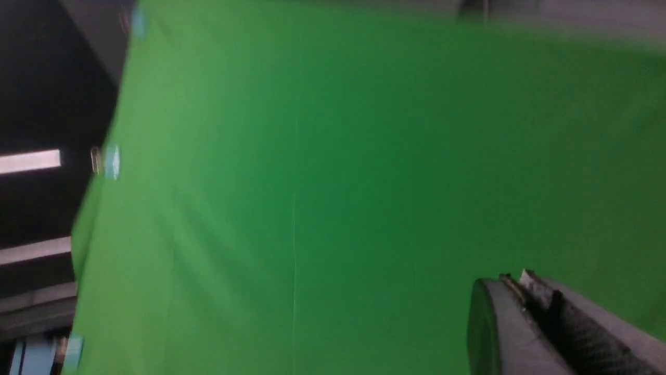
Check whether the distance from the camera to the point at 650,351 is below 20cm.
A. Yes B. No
A. Yes
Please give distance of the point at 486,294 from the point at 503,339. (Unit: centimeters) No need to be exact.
2cm
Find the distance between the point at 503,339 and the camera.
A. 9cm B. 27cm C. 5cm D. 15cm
A. 9cm
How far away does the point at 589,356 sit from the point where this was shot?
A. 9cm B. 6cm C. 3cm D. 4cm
A. 9cm
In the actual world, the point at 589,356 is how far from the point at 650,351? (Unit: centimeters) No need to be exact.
1cm
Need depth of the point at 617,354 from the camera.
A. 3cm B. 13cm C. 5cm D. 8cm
D. 8cm
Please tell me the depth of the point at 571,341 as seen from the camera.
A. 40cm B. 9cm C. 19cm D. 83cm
B. 9cm
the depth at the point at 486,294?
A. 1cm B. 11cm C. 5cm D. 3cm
B. 11cm
